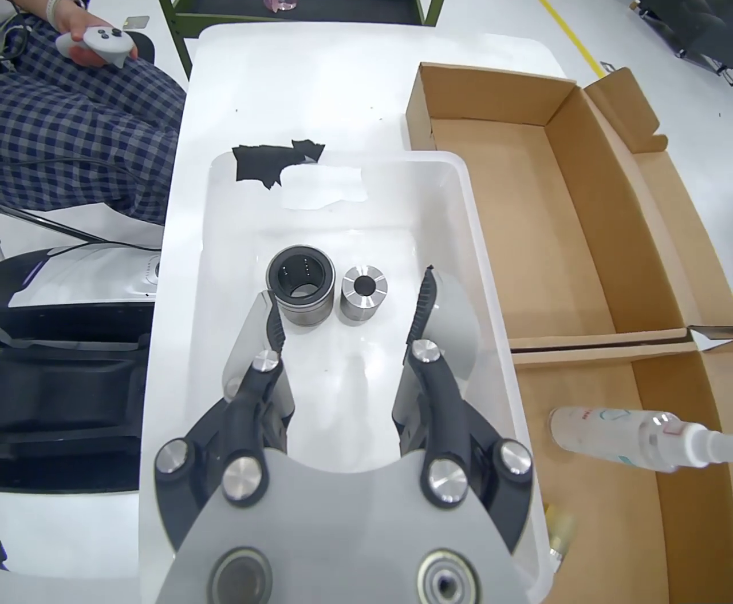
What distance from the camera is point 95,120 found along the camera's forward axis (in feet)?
1.16

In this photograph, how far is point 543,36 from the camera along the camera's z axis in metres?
1.57

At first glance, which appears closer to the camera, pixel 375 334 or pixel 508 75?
pixel 375 334

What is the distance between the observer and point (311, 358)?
0.821 feet

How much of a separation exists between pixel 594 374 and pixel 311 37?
58.4 cm

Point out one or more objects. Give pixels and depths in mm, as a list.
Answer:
- tub (342,239): 290 mm
- sleeve (363,291): 228 mm
- bearing (300,284): 240 mm

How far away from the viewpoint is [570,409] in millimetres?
231

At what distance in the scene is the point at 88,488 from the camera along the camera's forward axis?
375 millimetres

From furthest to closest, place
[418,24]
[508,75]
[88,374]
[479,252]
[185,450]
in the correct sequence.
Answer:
1. [418,24]
2. [88,374]
3. [508,75]
4. [479,252]
5. [185,450]

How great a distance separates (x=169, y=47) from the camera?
46.06 inches

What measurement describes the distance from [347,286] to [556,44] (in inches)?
94.73

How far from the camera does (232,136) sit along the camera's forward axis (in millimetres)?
327

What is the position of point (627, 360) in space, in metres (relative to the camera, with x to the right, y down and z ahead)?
(0.275, 0.072, 0.257)

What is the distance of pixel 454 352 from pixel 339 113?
14.29 inches

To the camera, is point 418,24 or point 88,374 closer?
point 88,374

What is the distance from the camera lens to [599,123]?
0.29m

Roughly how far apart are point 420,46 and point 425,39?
24 mm

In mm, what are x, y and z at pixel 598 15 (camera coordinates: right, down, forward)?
(1918, -2178, 1841)
